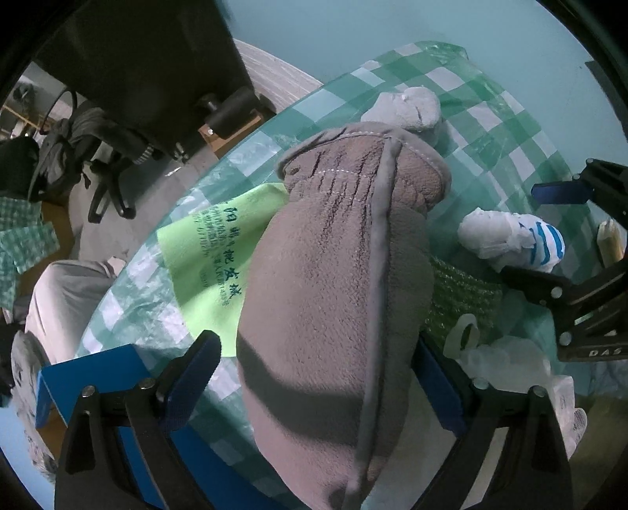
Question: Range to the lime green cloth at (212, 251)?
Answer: 113mm

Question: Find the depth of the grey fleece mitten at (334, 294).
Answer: 89mm

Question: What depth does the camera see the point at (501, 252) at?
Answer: 122mm

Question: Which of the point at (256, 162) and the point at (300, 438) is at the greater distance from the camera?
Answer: the point at (256, 162)

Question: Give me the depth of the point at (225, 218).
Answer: 111mm

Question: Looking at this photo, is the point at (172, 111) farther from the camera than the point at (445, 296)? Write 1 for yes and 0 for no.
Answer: 1

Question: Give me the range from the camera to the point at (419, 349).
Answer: 93mm

